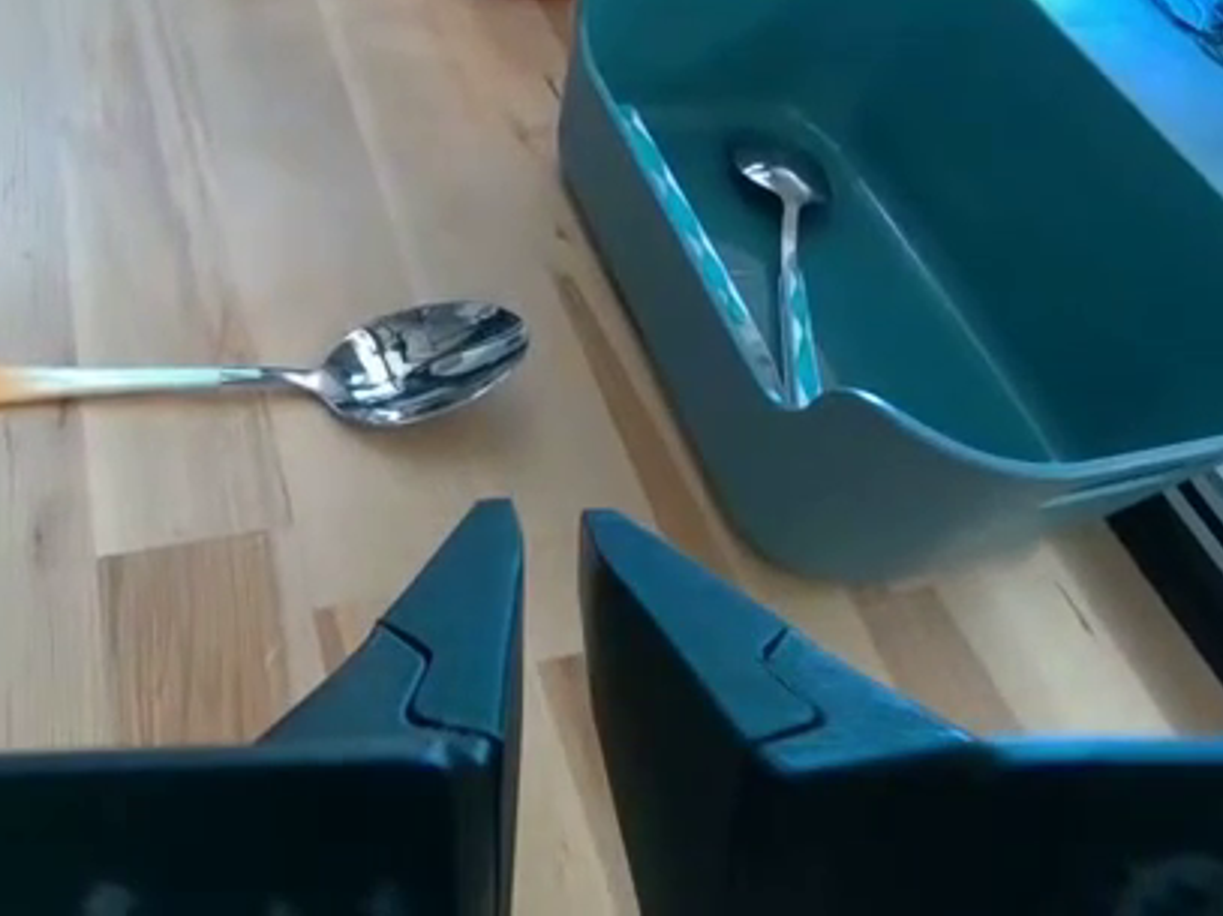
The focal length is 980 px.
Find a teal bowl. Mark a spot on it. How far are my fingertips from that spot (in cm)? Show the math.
Where the fingertips would meet: pixel (577, 542), depth ≈ 10.9 cm
Teal bowl: pixel (1185, 313), depth ≈ 25.6 cm
Forward = object depth - fingertip depth = 25.6 - 10.9 = 14.7 cm
Right of the fingertips ≈ 17.5 cm
Down from the fingertips ≈ -3.5 cm
Straight-line distance = √(forward² + right² + down²) = √(14.7² + 17.5² + (-3.5)²) = 23.1 cm
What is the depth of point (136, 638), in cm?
20.5
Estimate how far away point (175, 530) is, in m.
0.22
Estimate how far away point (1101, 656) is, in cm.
25.5
